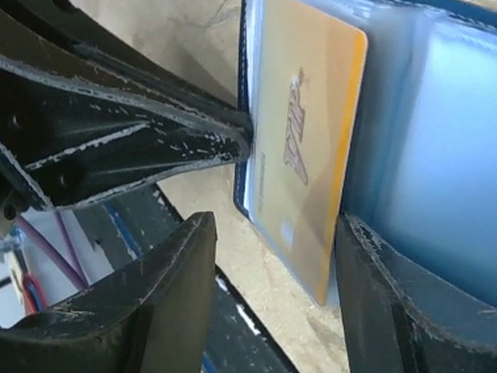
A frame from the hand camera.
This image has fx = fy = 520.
Sighting down the gripper, is the yellow-gold card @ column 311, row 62 within 2 cm of that line? True or false?
Answer: false
